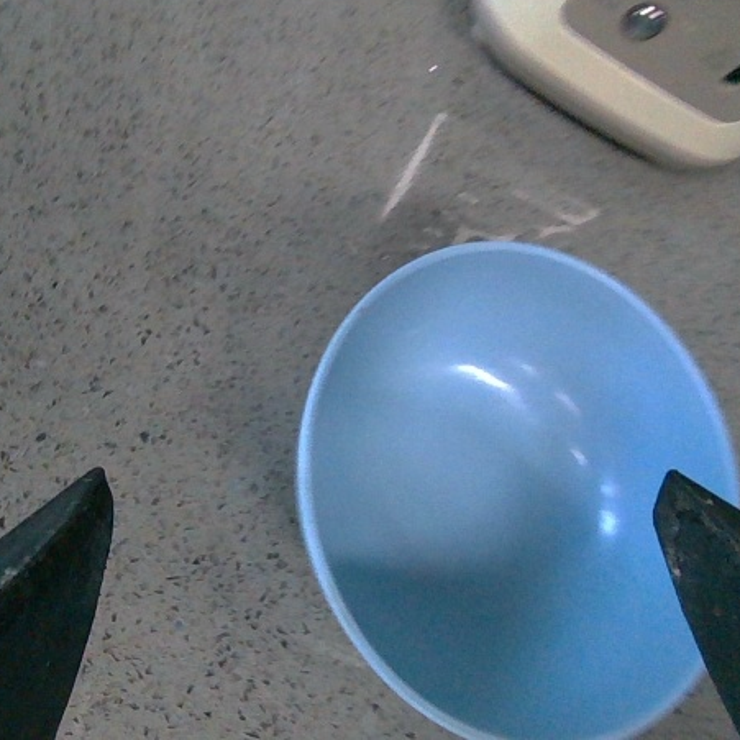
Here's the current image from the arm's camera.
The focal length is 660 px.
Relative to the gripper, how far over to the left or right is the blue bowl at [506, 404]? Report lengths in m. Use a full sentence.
With respect to the gripper tips, the lateral displacement of the blue bowl at [506, 404] is 0.058m right.
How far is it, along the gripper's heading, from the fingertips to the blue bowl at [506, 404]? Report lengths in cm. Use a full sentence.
The approach depth from the fingertips to the blue bowl at [506, 404] is about 11.5cm.
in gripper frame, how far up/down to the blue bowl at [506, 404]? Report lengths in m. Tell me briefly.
Move the gripper 0.062m down.
